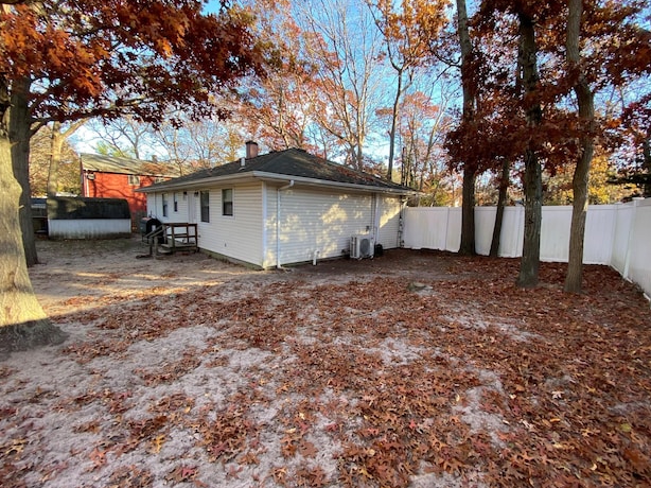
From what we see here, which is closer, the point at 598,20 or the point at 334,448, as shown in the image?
the point at 334,448

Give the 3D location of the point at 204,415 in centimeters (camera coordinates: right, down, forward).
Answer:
(-100, 141, 252)

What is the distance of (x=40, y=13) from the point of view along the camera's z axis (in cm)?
334

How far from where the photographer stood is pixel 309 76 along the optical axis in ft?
46.4

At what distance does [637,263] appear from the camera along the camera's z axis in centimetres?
565

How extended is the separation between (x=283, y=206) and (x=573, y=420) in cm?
722

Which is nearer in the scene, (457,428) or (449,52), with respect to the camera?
(457,428)

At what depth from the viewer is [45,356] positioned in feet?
11.3

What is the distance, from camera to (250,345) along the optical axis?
3826 mm

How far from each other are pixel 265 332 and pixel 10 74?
4.08 m

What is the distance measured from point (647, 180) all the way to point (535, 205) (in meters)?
5.98

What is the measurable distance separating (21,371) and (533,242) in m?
8.03

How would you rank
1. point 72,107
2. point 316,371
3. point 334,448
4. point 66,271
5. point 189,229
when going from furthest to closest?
point 189,229 > point 66,271 > point 72,107 > point 316,371 > point 334,448

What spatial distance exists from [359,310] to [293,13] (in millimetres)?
13912

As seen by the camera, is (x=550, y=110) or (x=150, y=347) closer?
(x=150, y=347)

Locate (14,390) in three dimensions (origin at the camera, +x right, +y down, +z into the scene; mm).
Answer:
(-2847, 1342, 2819)

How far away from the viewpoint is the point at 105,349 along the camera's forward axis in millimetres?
3661

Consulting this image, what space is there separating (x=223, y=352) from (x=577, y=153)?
6.63 metres

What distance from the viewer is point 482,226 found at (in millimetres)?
10540

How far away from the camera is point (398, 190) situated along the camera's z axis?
37.4ft

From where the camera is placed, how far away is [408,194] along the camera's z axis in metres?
12.3

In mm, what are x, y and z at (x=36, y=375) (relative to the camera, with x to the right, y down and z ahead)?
(-2895, 1310, 3081)

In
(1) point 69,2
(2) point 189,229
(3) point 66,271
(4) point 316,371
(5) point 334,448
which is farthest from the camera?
(2) point 189,229
